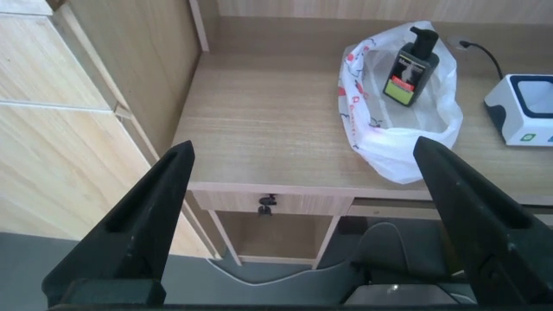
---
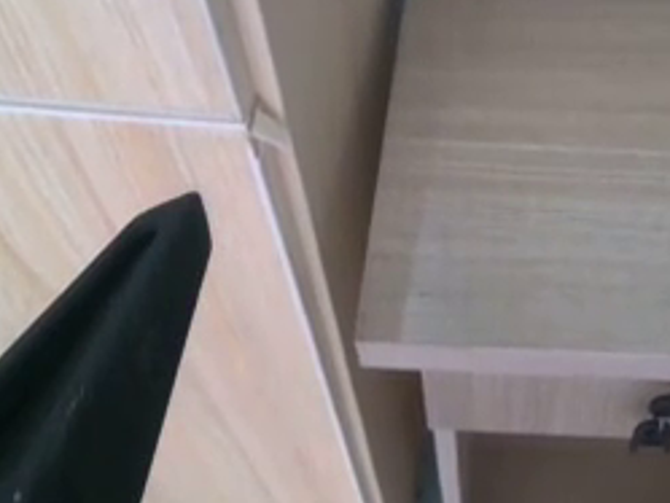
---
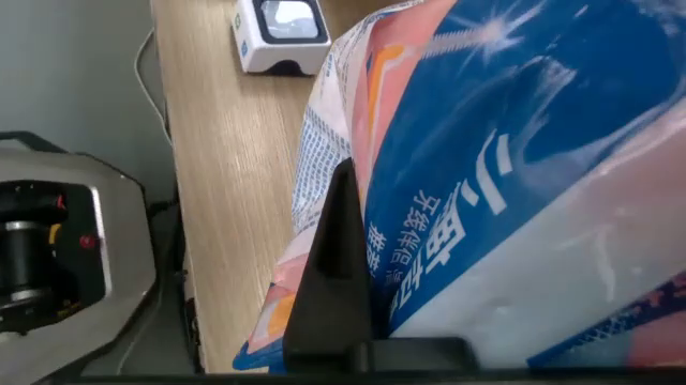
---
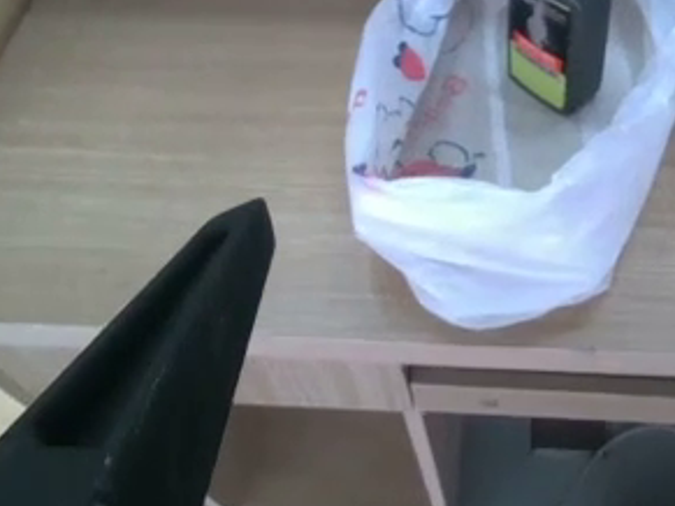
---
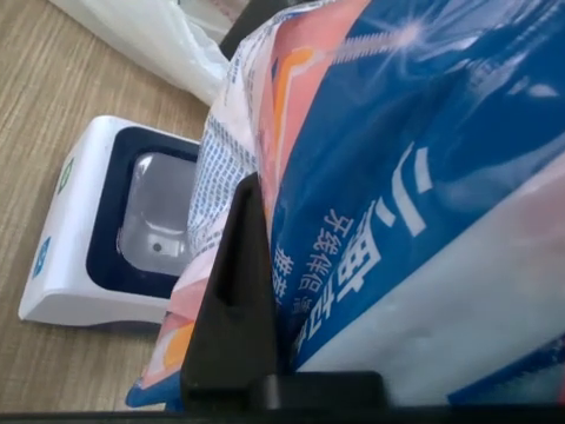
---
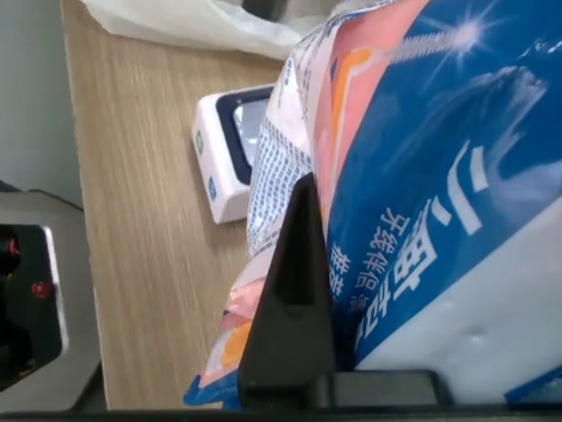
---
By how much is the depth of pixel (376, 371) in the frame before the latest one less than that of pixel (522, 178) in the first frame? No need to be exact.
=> 40 centimeters.
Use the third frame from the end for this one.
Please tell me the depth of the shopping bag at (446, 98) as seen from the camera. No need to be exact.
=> ~54 centimeters.
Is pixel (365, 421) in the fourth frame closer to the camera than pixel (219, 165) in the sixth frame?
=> No.
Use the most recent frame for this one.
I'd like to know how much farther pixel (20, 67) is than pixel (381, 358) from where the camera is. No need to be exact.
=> ~110 centimeters.
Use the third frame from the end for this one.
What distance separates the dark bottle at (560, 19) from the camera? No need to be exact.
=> ~46 centimeters.
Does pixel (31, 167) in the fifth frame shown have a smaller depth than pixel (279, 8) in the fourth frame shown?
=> Yes.
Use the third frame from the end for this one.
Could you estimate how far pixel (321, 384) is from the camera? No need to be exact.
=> ~55 centimeters.
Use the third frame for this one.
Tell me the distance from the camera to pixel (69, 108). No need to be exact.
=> ~103 centimeters.
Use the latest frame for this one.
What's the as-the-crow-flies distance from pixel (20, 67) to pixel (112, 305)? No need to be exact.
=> ~119 centimeters.
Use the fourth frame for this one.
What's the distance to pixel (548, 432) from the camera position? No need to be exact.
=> ~112 centimeters.
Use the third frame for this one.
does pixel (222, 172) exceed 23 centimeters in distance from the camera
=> Yes.
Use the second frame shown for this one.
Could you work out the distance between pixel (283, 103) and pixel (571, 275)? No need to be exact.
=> ~17 centimeters.
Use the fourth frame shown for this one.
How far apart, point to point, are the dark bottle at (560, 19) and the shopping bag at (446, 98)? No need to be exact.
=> ~11 centimeters.
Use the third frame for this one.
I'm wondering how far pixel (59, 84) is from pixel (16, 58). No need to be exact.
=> ~13 centimeters.
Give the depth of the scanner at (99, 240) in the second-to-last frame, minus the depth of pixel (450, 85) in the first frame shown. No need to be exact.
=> -38 centimeters.
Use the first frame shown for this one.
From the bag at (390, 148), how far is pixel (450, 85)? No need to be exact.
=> ~23 centimeters.
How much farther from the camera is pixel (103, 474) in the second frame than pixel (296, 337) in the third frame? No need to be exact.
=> 3 centimeters.
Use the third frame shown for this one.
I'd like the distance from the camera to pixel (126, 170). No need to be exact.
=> ~104 centimeters.
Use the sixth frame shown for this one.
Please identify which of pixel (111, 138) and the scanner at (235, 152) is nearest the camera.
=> The scanner at (235, 152).
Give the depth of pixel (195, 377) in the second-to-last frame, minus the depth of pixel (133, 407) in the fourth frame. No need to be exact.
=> -3 centimeters.
